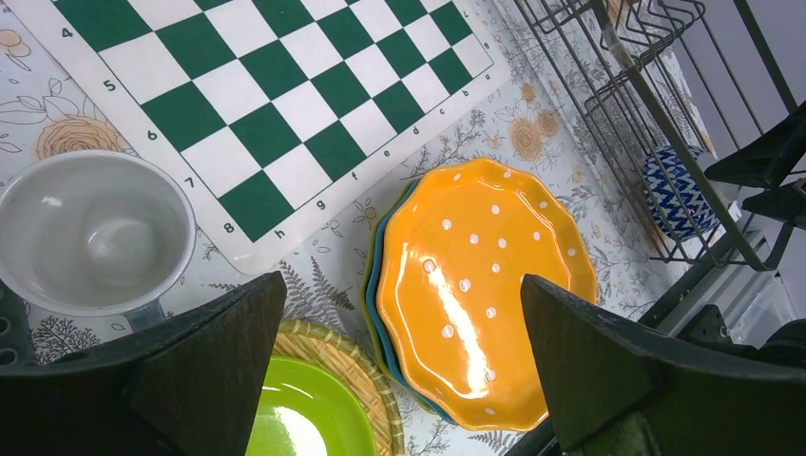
**Question:** Is there more horizontal room between the cup and the right edge of the photo than between it and the left edge?
**Answer:** Yes.

**Question:** Facing the same way as the lens, would the cup be off to your left or right?
**Answer:** Left.

**Question:** Which side edge, right or left, could the patterned bowl at [679, 228] reach only after the longer sideways trip?
**Answer:** Left.

